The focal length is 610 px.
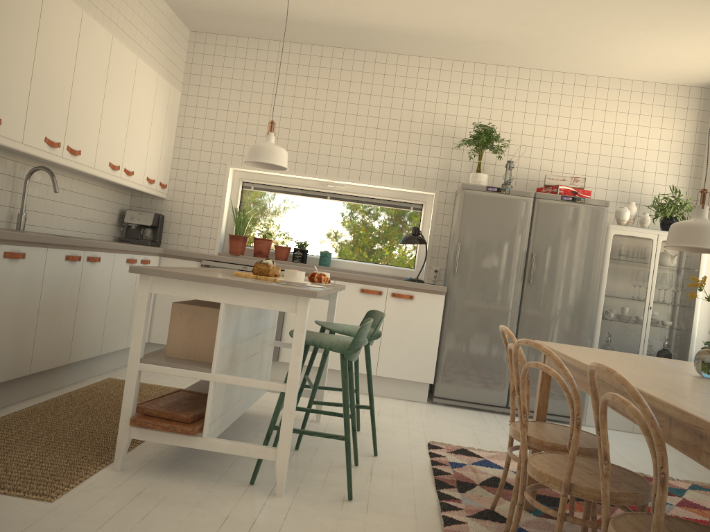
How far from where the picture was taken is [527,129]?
17.4ft

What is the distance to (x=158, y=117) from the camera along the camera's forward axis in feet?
16.7

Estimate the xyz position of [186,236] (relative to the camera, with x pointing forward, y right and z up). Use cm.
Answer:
(549, -151, 22)

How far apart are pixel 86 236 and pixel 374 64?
2.82m

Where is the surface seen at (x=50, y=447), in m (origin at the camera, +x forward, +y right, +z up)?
(2.72, -1.35, -0.83)

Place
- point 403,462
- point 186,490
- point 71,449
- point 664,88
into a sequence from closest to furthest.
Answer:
1. point 186,490
2. point 71,449
3. point 403,462
4. point 664,88

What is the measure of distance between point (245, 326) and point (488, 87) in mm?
3419

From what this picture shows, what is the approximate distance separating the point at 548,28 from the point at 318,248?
8.52 feet

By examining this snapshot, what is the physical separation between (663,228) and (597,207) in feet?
2.11

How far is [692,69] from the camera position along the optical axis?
4.87 metres

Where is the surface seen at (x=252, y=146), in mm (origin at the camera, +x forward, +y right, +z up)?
(3119, -519, 584)

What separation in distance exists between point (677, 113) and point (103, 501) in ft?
17.0

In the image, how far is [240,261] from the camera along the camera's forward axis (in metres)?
4.86

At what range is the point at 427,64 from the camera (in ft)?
17.7

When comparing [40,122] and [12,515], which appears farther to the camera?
[40,122]

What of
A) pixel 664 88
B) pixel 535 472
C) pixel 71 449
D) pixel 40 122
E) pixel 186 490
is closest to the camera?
pixel 535 472

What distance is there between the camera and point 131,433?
258 centimetres

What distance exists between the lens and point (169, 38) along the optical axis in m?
5.11

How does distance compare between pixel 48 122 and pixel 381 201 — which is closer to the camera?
pixel 48 122

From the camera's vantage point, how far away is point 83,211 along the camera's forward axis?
475 cm

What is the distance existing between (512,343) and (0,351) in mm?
2467

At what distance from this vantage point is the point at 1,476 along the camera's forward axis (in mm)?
2338

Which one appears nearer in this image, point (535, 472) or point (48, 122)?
point (535, 472)
